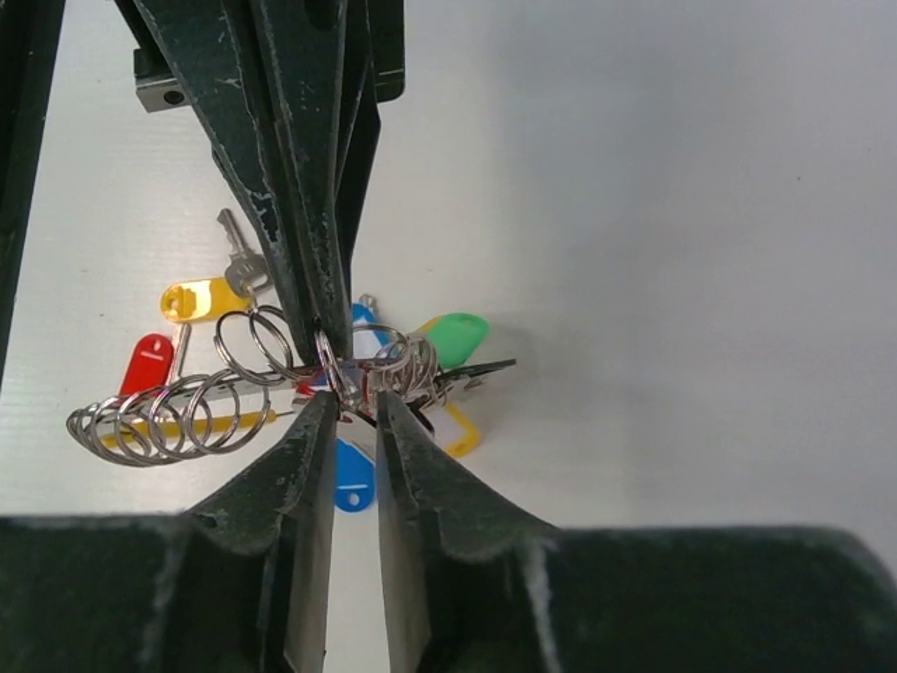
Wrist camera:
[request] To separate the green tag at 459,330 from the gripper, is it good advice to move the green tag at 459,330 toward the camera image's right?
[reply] yes
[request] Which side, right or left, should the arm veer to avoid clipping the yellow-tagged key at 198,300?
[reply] right
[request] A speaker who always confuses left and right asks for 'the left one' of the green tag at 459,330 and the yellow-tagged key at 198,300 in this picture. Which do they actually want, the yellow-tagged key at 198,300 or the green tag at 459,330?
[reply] the green tag
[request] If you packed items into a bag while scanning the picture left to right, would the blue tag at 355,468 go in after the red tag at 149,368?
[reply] yes
